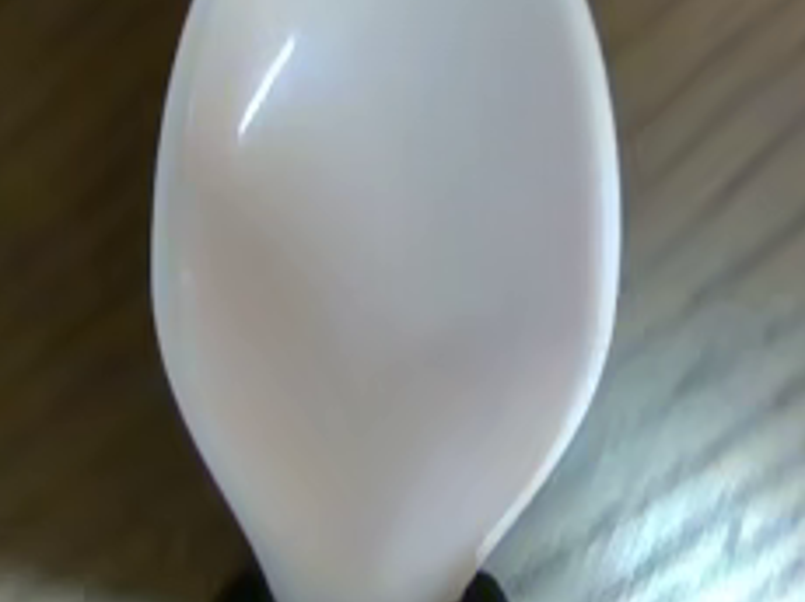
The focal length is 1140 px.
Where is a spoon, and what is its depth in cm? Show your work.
Position in the image: (383, 169)
Endpoints: (163, 342), (604, 355)
Span in pixels = sqrt((604 - 163)**2 + (355 - 342)**2) = 441 px
Physical span ~ 3.3 cm
Depth = focal length * physical span / span in pixels = 1140 * 3.3 / 441 = 8.5 cm
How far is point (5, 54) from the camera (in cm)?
8.5
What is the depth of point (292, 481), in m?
0.09
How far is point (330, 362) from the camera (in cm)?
8.4
